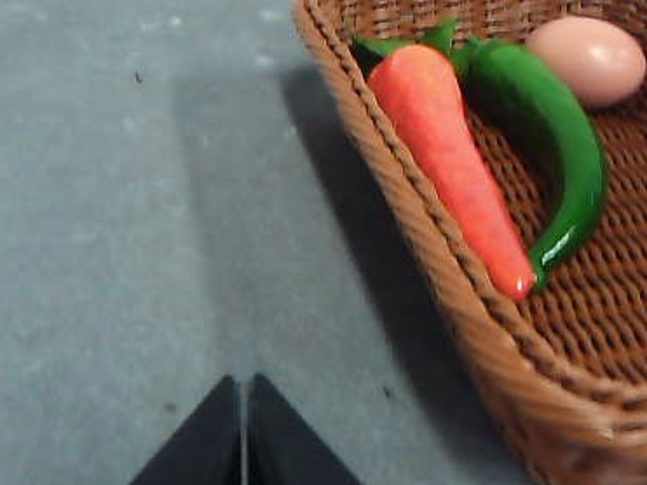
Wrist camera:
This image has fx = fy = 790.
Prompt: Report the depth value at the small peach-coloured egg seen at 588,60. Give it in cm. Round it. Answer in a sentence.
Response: From the viewpoint of this photo, the small peach-coloured egg seen at 588,60 is 40 cm away.

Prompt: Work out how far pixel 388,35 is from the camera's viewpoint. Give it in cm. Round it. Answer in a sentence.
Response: In this image, the depth of pixel 388,35 is roughly 43 cm.

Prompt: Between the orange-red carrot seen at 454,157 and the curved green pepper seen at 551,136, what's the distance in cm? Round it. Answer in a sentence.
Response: The orange-red carrot seen at 454,157 and the curved green pepper seen at 551,136 sit about 6 cm from each other.

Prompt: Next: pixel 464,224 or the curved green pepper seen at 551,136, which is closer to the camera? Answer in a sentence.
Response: When pixel 464,224 and the curved green pepper seen at 551,136 are compared by distance to the camera, the closer is pixel 464,224.

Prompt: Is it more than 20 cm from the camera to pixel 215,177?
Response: yes

